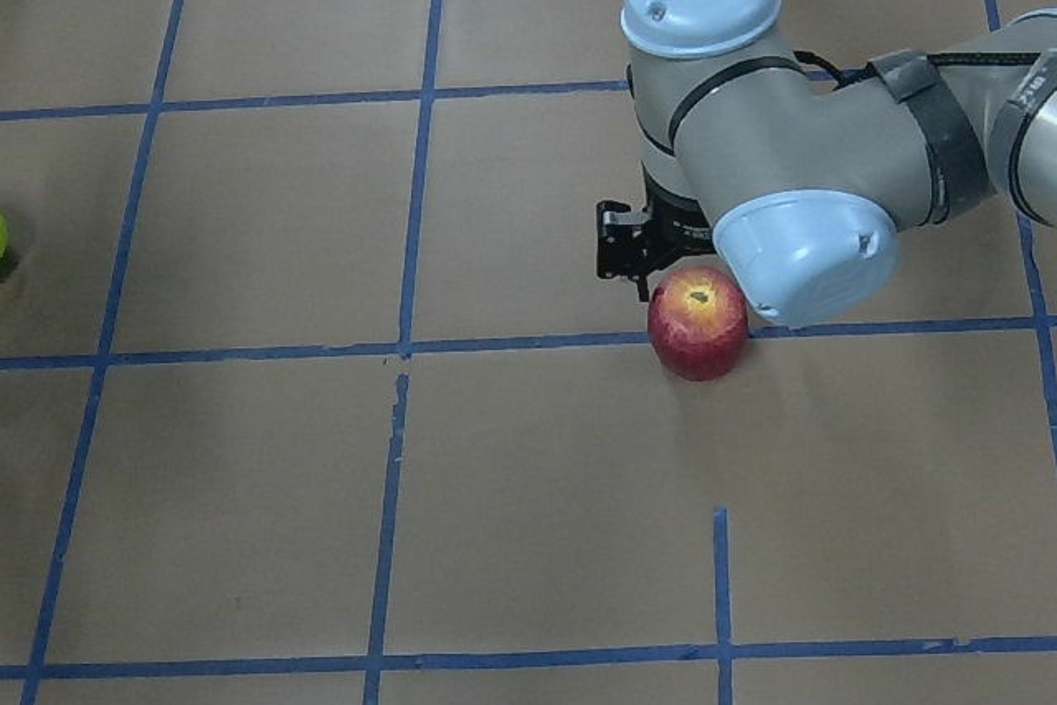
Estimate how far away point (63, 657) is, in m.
0.80
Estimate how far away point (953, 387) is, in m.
0.86
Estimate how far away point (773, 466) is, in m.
0.84
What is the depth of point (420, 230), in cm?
94.0
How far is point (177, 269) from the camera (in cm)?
94.1
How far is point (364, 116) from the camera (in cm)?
99.0
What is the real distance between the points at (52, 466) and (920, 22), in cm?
78.4
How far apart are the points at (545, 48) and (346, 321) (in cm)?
29.5
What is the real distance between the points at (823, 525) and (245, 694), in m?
0.42
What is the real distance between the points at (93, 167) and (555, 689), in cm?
60.7
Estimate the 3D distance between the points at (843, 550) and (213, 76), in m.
0.68
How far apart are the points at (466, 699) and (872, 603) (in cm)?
28.4
